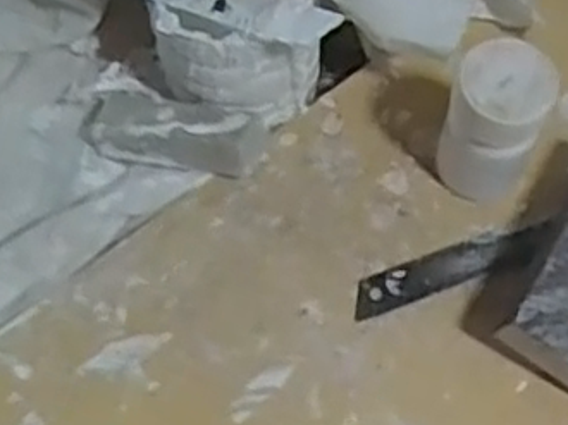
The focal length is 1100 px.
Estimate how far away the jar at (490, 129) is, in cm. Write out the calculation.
Edges: (526, 41), (458, 195)
True span ≈ 6.6 cm
Span in pixels = sqrt((526 - 458)^2 + (195 - 41)^2) = 168 px
Depth = focal length * true span / span in pixels = 1100 * 6.6 / 168 = 43.2 cm
